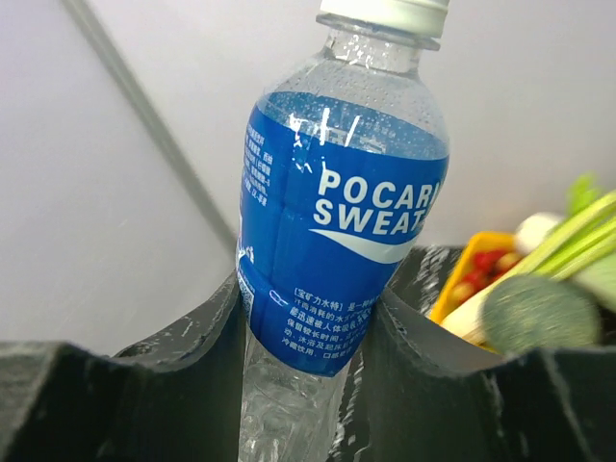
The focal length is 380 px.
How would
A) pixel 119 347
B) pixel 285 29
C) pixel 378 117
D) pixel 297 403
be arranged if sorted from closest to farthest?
pixel 378 117 < pixel 297 403 < pixel 285 29 < pixel 119 347

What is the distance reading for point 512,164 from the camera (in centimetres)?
60.3

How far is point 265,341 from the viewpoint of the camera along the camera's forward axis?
11.9cm

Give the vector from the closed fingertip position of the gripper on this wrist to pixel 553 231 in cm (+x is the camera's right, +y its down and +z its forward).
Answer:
(32.3, -2.4, 34.6)

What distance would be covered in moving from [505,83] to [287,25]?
33.9 cm

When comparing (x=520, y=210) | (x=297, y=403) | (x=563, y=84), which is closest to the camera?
(x=297, y=403)

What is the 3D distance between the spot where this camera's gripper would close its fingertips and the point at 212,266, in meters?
0.882

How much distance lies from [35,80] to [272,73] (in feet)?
1.370

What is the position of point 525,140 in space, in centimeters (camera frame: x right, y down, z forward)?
(32.5, -14.5, 56.9)

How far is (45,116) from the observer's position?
0.666 metres

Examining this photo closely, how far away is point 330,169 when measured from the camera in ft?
0.275

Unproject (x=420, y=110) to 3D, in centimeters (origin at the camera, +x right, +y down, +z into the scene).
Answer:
(2.6, -3.0, 9.1)

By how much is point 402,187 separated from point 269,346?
0.066m

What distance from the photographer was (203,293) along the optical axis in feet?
3.155

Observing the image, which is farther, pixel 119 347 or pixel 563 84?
pixel 119 347

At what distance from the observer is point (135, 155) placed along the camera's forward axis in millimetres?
810

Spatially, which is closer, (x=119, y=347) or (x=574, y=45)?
(x=574, y=45)

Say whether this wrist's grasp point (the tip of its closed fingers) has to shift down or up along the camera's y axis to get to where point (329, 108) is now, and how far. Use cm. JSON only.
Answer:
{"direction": "up", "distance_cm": 4.8}

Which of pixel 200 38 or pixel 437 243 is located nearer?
pixel 200 38

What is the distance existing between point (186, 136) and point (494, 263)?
683 millimetres

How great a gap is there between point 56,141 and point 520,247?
31.88 inches

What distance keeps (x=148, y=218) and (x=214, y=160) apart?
19.5cm

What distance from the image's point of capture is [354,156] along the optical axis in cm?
8.2

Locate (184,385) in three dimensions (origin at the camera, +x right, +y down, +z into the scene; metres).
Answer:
(-0.023, 0.027, 0.066)

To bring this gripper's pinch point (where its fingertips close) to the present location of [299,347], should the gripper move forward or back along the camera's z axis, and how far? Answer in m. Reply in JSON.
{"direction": "back", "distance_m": 0.036}

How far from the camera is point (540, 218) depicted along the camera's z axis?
549 millimetres

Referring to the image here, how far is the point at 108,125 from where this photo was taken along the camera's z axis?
761 mm
